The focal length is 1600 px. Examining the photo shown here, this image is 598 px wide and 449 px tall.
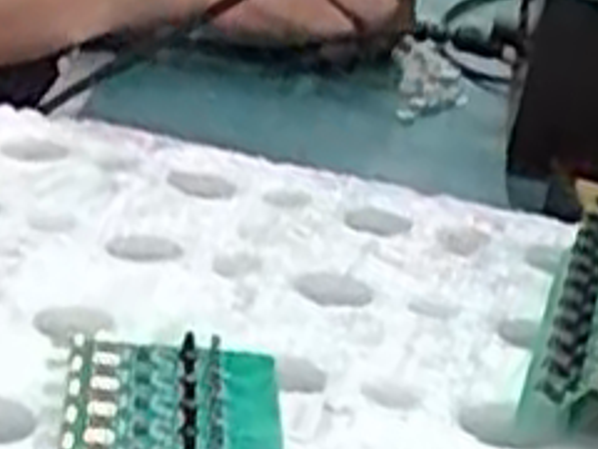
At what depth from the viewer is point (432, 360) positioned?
0.519 m

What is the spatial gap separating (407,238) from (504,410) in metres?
0.132

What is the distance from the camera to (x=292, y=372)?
0.504 m

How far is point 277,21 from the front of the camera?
84.9cm

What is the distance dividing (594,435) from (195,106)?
1.351ft

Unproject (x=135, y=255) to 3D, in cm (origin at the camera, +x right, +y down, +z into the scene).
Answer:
(-5.8, 1.1, 56.9)

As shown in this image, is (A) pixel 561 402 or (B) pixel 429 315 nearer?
(A) pixel 561 402

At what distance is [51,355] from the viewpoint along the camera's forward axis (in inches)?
19.67

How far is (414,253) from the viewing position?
23.50 inches

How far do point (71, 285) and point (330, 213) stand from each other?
12.0 centimetres

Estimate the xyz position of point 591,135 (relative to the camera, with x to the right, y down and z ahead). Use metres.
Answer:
(0.161, -0.049, 0.876)

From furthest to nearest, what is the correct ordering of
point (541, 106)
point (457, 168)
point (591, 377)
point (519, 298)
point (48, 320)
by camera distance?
point (541, 106) → point (457, 168) → point (519, 298) → point (48, 320) → point (591, 377)

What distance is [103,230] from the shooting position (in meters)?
0.583

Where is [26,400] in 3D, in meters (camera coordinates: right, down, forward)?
(-0.079, 0.051, 0.468)

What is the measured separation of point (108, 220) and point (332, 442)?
159 mm

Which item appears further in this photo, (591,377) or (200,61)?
(200,61)

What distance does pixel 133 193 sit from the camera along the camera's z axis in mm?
609

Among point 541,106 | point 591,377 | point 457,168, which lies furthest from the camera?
point 541,106

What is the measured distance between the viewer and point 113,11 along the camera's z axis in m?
0.883

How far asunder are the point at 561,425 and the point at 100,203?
20.7 cm

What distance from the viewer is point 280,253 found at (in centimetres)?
57.4
